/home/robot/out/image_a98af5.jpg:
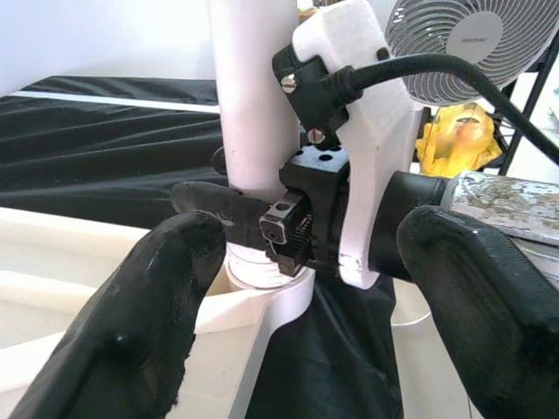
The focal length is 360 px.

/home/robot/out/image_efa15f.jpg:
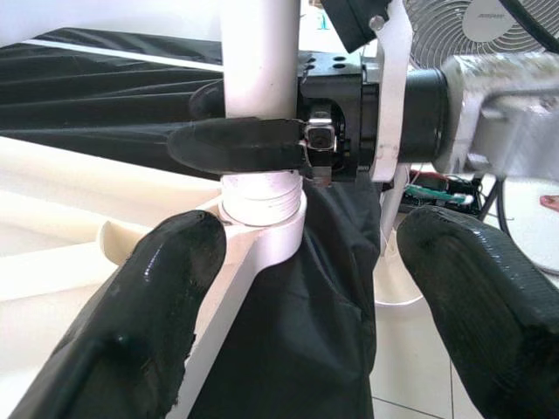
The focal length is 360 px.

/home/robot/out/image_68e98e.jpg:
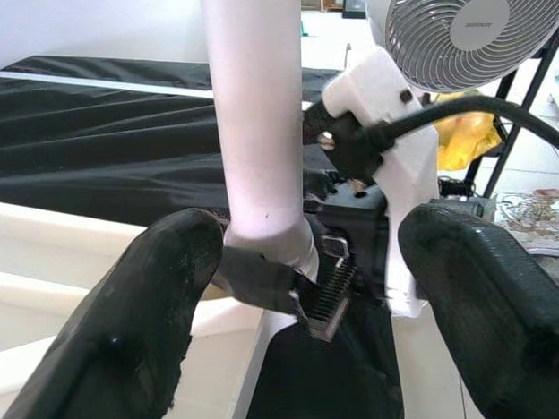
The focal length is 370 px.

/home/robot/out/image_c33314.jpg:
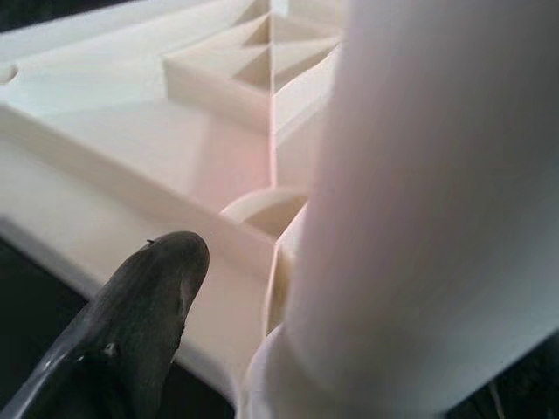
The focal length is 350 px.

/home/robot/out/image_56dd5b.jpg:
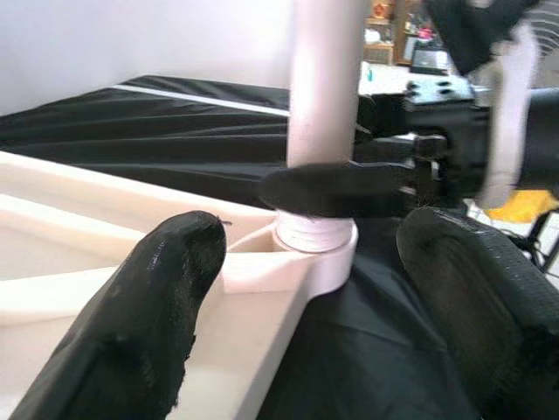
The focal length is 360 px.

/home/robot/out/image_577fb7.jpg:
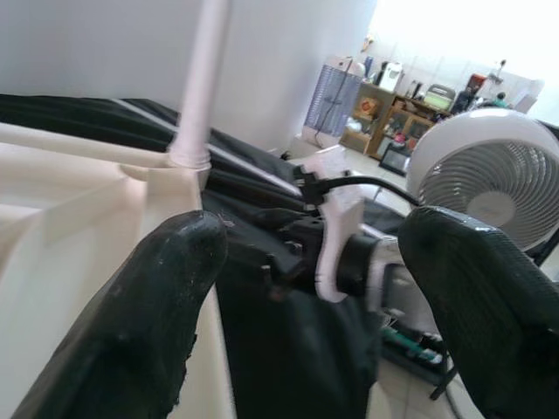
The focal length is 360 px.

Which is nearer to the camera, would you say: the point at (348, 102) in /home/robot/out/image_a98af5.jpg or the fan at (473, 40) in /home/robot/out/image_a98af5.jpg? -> the point at (348, 102) in /home/robot/out/image_a98af5.jpg
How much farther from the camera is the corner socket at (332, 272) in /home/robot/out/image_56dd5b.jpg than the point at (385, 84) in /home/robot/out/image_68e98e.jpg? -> 12.2 centimeters
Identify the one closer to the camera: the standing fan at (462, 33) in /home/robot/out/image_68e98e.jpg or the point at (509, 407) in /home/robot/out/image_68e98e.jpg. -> the point at (509, 407) in /home/robot/out/image_68e98e.jpg
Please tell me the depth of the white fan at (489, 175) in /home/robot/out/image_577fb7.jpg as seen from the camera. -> 54.1 centimeters
